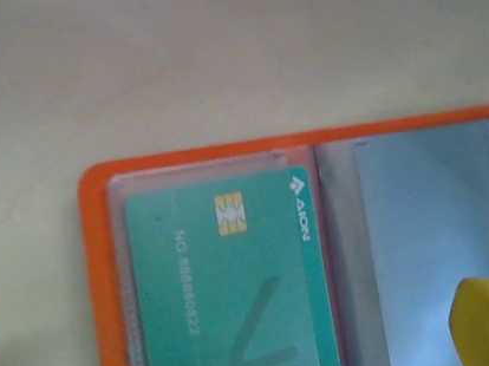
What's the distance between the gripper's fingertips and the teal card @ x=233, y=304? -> 36 millimetres in a straight line.
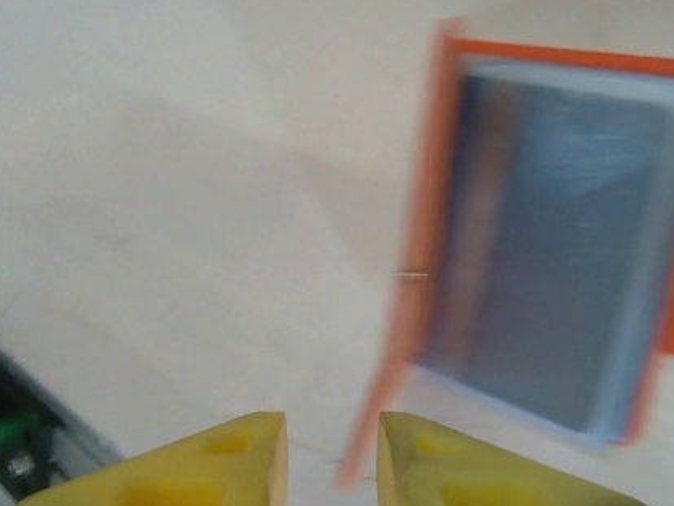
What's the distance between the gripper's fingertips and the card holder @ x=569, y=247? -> 105 millimetres in a straight line.
